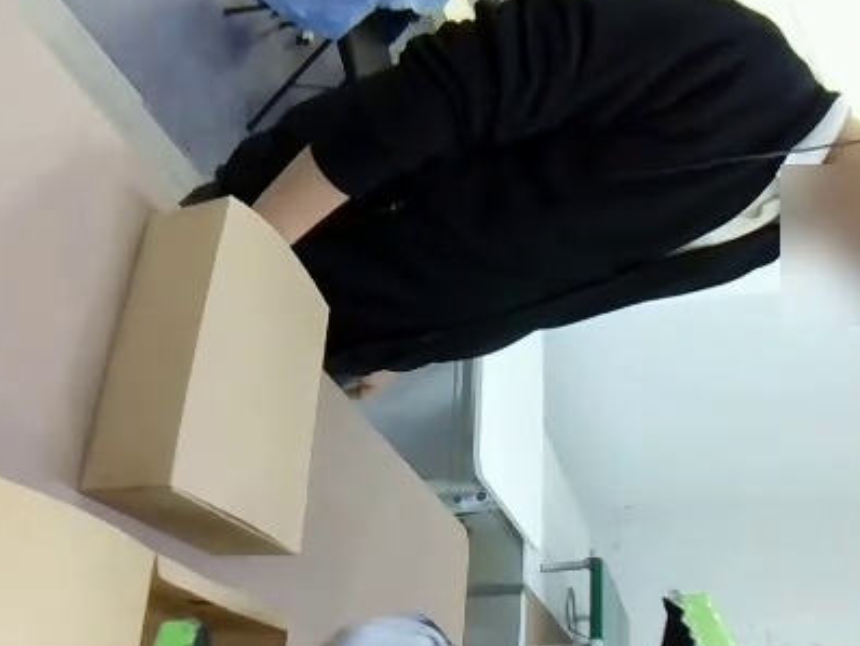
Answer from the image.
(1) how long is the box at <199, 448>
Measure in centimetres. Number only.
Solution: 27.0
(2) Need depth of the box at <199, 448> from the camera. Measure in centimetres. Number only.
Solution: 53.2
